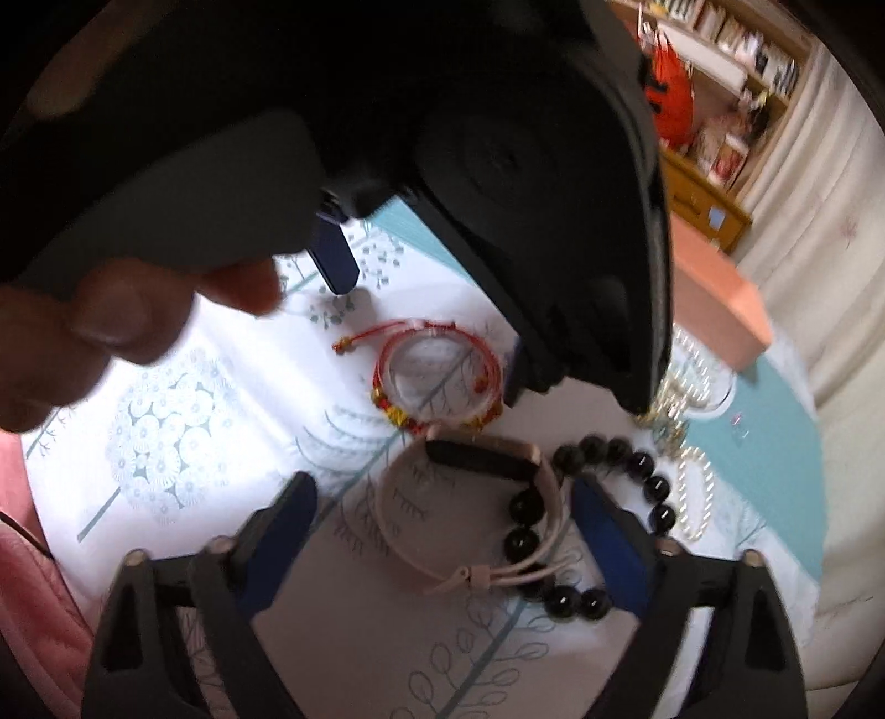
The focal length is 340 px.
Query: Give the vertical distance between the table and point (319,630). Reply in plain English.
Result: Point (319,630) is 0.0cm above the table.
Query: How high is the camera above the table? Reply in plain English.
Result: The lens's height over the table is 14.0cm.
